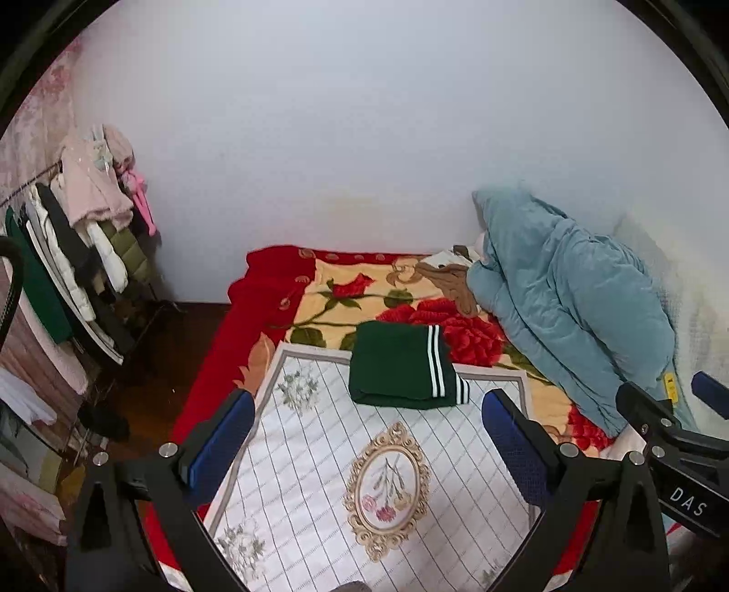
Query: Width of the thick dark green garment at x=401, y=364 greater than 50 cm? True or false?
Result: False.
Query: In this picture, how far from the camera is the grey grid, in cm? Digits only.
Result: 56.3
